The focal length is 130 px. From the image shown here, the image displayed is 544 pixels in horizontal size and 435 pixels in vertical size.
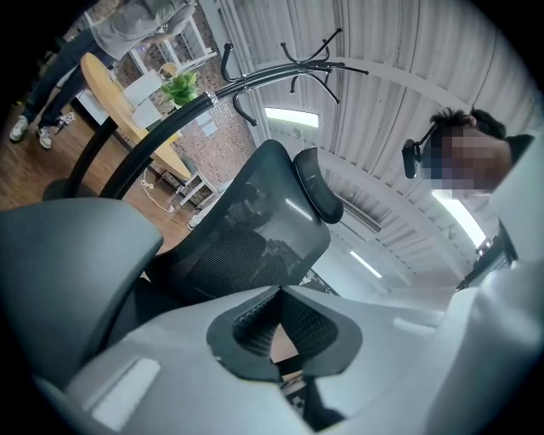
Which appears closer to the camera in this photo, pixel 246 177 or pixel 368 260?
pixel 246 177

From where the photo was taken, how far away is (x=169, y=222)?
4.664 feet

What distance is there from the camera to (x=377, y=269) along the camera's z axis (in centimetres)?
279.0

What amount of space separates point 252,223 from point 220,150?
284.6cm

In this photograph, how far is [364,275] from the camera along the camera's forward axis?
3149mm

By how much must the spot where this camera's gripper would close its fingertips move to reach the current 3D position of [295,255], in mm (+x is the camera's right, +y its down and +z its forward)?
(67, 82, 341)

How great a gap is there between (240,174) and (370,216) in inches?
115.74

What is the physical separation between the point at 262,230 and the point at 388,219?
2764 millimetres

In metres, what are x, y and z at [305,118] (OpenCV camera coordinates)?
(0.409, -1.325, 1.420)

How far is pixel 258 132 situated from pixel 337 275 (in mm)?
4440

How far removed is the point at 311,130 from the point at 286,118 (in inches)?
26.18

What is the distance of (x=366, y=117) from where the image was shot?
1.192 metres

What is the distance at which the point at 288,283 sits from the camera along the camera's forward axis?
0.437 m

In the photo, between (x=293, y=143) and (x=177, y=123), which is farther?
(x=293, y=143)

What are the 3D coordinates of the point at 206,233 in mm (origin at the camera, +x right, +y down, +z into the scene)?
(-154, 34, 267)

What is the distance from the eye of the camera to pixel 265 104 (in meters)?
2.123

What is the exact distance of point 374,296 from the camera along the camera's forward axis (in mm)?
2870

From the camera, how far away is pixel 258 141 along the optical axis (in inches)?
111.13

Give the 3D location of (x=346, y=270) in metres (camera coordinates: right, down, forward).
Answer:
(2.154, 1.580, 3.403)

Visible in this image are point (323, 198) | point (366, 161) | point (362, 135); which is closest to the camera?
point (323, 198)

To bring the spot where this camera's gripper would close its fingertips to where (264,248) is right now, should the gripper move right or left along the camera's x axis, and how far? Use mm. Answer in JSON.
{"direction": "left", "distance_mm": 37}

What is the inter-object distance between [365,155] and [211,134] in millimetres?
2823

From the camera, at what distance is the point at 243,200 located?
319 millimetres

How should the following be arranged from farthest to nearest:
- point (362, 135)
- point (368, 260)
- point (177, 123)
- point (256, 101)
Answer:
1. point (368, 260)
2. point (256, 101)
3. point (362, 135)
4. point (177, 123)

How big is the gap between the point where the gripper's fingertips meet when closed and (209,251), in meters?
0.231

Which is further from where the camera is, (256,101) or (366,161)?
(256,101)

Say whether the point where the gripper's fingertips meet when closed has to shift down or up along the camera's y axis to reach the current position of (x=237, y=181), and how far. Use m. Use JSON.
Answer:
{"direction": "up", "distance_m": 0.145}
